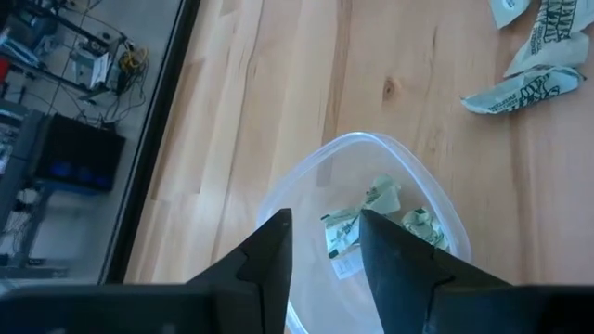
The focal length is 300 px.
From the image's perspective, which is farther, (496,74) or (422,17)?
(422,17)

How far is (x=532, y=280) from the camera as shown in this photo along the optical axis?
0.13 meters

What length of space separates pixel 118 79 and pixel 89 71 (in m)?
0.47

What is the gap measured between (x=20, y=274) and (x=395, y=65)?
9.940 ft

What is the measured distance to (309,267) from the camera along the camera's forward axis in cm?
19.9

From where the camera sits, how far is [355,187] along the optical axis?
196 millimetres

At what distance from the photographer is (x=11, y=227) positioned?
2.40 meters

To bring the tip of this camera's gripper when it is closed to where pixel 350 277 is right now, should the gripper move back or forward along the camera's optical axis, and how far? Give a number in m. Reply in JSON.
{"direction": "forward", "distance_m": 0.072}

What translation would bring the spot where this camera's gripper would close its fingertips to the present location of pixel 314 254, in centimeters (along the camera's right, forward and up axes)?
(-0.1, 9.0, -3.7)

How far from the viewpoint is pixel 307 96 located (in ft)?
0.80

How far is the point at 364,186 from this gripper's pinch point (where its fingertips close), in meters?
0.09

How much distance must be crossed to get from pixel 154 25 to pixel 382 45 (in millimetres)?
3015

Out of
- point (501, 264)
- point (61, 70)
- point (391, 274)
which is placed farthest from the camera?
point (61, 70)

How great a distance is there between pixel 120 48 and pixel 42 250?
6.482 ft

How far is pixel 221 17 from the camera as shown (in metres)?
0.36

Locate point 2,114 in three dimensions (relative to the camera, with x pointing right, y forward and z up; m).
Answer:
(-2.112, 2.115, 0.393)

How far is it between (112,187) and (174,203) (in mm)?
2350

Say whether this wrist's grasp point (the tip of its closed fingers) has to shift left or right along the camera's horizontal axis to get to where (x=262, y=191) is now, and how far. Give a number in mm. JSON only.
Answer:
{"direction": "left", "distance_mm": 40}

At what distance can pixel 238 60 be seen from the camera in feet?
1.02

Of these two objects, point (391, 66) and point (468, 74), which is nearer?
point (468, 74)

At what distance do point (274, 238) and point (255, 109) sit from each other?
0.21 m

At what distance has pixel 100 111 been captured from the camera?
9.003 ft

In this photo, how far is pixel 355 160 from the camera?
0.20 metres

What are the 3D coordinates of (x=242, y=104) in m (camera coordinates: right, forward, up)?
(-0.055, 0.288, 0.063)

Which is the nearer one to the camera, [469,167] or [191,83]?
[469,167]

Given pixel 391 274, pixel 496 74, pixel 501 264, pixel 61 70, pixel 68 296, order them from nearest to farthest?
pixel 68 296 → pixel 391 274 → pixel 501 264 → pixel 496 74 → pixel 61 70

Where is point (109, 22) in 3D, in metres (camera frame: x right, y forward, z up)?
(-2.130, 3.317, 1.644)
